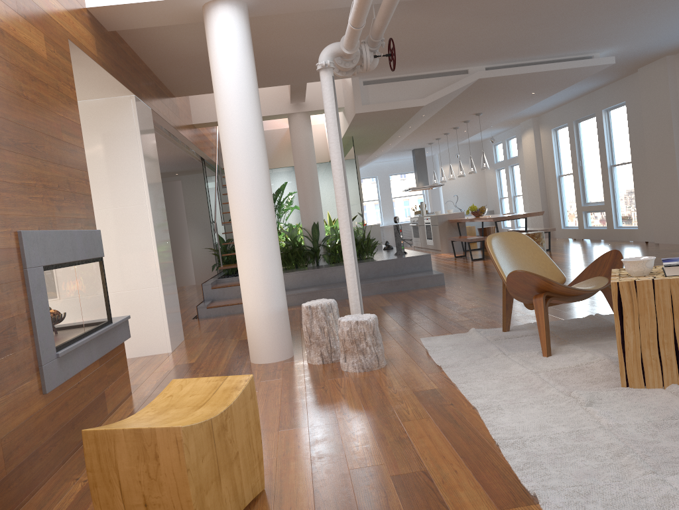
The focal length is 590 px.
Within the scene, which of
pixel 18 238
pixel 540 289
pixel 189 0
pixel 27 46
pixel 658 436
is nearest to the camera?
pixel 658 436

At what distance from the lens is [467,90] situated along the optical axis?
8.11 meters

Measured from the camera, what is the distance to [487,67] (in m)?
7.57

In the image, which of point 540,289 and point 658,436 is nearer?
point 658,436

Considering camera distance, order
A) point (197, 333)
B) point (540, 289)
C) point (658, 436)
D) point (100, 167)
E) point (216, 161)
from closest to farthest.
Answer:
point (658, 436)
point (540, 289)
point (100, 167)
point (197, 333)
point (216, 161)

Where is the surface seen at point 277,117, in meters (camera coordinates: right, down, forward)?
(-0.91, -2.00, 8.59)

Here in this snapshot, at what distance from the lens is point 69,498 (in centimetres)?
235

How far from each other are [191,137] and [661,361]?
6706mm

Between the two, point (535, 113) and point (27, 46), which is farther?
point (535, 113)

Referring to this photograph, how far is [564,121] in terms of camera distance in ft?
39.0

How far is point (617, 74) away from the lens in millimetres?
9251

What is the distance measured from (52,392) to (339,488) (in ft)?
4.82

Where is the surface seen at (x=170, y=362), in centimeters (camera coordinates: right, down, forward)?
(-138, 87, 480)

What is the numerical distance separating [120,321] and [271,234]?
1203 millimetres

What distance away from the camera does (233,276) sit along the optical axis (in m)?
8.66

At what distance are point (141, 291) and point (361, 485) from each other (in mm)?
3588

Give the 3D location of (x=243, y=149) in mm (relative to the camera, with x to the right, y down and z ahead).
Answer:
(-687, -754, 4218)

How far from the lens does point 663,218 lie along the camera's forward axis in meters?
8.92

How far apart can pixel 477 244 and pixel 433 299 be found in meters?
8.34

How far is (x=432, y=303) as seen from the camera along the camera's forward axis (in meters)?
6.07

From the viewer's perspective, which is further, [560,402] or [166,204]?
[166,204]

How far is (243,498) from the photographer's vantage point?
203 centimetres

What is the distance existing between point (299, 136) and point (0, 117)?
6.01 meters
